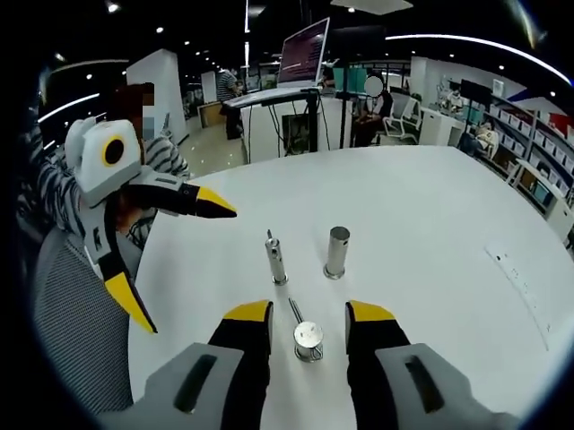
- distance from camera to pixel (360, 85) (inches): 50
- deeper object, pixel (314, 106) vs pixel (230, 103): pixel (314, 106)
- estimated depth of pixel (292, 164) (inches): 18
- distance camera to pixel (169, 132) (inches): 112
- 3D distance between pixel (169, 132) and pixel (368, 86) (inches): 140
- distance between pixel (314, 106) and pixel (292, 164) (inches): 14
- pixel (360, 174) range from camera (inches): 16
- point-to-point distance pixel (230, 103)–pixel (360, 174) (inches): 15
